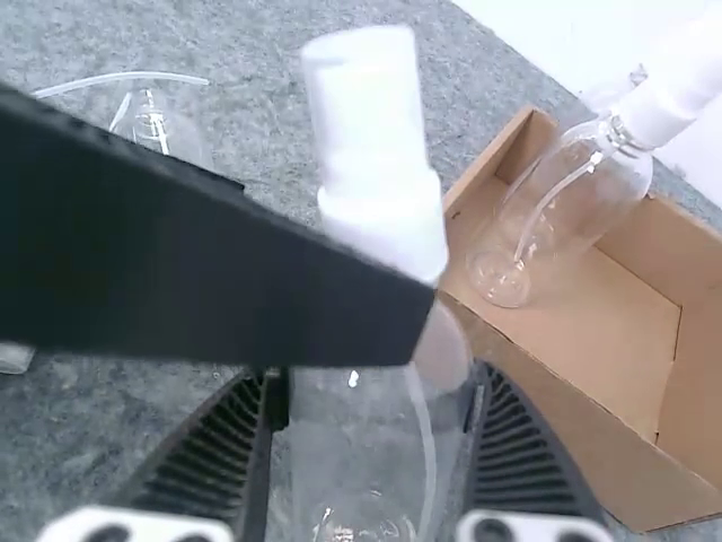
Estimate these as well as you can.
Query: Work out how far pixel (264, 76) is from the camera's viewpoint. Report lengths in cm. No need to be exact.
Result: 31 cm.
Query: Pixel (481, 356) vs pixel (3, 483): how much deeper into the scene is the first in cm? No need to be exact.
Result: 4 cm.
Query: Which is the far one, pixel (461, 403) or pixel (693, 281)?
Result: Pixel (693, 281).
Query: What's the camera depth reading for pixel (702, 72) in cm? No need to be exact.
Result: 16 cm.
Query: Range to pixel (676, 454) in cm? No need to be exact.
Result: 23 cm.
